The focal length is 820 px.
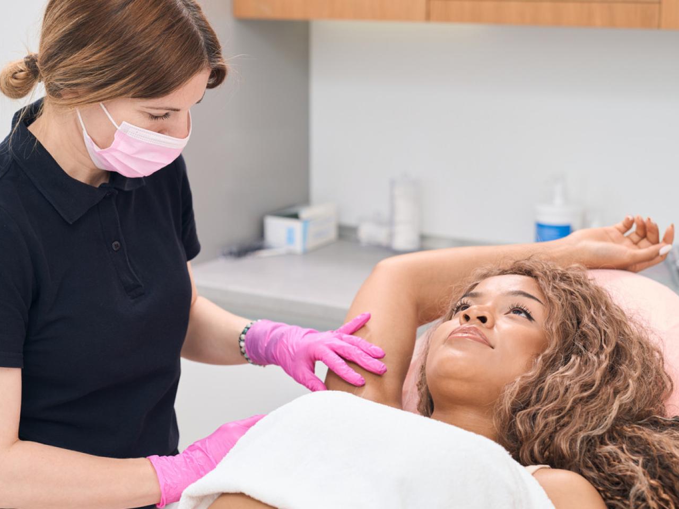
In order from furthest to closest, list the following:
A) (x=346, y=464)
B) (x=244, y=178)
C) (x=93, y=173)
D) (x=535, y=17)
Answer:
1. (x=244, y=178)
2. (x=535, y=17)
3. (x=93, y=173)
4. (x=346, y=464)

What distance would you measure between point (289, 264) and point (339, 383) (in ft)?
3.69

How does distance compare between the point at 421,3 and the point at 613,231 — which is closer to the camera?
the point at 613,231

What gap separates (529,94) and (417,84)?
0.35m

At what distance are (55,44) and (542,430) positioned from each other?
2.85 feet

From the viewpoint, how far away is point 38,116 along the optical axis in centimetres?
125

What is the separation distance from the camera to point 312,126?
2.78 meters

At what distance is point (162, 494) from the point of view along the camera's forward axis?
47.0 inches

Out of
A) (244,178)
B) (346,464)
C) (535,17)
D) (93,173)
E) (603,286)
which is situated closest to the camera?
(346,464)

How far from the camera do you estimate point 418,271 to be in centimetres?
155

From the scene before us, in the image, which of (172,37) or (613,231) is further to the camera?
(613,231)

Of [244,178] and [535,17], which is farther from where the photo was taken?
[244,178]

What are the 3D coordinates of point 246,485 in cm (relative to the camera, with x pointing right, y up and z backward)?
(-11, -28, -100)

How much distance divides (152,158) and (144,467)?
1.51ft

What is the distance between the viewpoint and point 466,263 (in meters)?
1.58

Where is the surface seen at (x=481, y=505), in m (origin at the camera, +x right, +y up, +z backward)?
(0.16, -0.29, -0.96)

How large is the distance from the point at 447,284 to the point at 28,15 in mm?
1374

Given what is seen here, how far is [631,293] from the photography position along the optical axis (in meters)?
1.51

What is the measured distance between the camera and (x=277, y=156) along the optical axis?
2.65 metres

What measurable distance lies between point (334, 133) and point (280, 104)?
227 mm

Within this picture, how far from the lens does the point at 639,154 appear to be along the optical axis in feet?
7.62

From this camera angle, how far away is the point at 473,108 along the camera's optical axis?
2.51 meters

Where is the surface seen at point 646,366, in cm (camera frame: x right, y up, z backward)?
(47, -17, -128)
